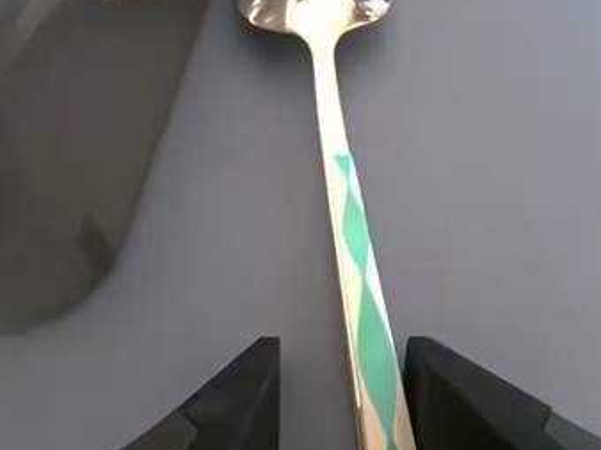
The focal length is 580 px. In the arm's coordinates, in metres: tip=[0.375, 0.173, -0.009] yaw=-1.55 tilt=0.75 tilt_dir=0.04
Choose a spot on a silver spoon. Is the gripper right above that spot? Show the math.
Silver spoon: pixel (342, 217)
Spot straight below the gripper: (340, 360)
Offset right in the picture ≈ 0.000 m
Offset up in the picture ≈ 0.024 m
Picture right, in the arm's axes = (cos(yaw), sin(yaw)) = (cos(-1.55), sin(-1.55)) = (0.021, -1.000)
Picture up, in the arm's axes = (-sin(yaw), cos(yaw)) = (1.000, 0.021)
Move = offset right × picture right + offset up × picture up = 0.000 × (0.021, -1.000) + 0.024 × (1.000, 0.021) = (0.024, 0.001) m
Goal = tip + move = (0.375, 0.173) + (0.024, 0.001) = (0.399, 0.174) m
Distance to move = √(0.024² + 0.001²) = 0.024 m
Lined up (within 0.02 m)? 0.024 ≥ 0.02, so no
